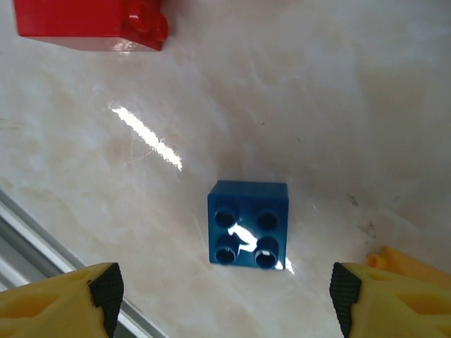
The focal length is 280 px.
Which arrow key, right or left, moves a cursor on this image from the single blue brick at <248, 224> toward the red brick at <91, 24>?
Left
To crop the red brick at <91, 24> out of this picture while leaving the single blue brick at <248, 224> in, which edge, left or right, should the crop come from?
Left
